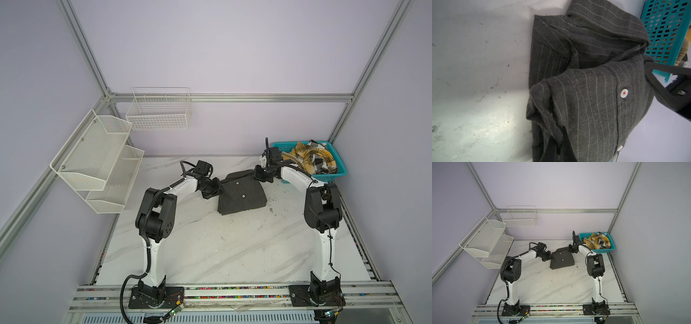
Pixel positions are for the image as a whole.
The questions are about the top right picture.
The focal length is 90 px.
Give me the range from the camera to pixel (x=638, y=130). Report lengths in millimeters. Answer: That's 554 mm.
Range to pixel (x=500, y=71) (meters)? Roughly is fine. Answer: Pixel (x=500, y=71) sits about 0.09 m away.
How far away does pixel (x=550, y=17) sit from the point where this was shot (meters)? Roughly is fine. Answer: Looks like 0.11 m.
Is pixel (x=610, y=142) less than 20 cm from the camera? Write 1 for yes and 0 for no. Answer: 1
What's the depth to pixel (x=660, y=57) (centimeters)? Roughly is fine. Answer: Estimated at 25 cm.
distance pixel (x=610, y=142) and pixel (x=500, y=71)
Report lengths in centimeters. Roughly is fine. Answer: It's about 16 cm.
